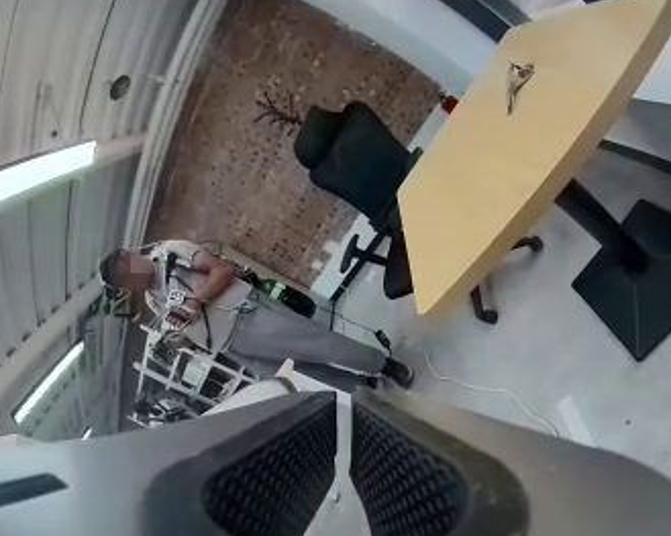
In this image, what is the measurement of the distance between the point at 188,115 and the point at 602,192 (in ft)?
11.359

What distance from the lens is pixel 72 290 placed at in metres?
3.084

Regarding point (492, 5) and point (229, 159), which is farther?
point (229, 159)

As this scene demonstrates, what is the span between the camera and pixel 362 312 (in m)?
2.834

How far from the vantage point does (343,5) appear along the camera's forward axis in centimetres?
165.6

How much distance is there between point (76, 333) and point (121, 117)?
2.869 meters

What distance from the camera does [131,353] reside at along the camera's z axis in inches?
182.17

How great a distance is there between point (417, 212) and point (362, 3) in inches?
60.17

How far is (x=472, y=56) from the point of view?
1.461 m

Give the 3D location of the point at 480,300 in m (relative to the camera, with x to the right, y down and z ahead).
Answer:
(0.648, 0.154, 1.314)

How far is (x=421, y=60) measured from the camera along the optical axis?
199.0 centimetres

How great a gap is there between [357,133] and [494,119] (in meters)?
0.932

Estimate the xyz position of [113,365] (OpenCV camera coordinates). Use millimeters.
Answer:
(-3870, 1766, 4713)

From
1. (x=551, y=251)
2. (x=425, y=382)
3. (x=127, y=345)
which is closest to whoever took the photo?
(x=551, y=251)

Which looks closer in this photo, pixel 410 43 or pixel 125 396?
pixel 410 43

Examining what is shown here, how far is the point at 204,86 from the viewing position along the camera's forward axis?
105.62 inches

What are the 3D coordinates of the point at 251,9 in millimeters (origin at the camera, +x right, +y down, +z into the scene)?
(-807, -2398, 2284)

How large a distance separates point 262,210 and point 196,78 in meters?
1.559

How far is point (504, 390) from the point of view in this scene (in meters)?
1.074

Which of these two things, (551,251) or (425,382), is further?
(425,382)

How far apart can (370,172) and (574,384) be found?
1.242 metres

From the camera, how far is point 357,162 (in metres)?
1.481

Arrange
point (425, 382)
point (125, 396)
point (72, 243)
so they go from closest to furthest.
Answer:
point (425, 382) < point (72, 243) < point (125, 396)
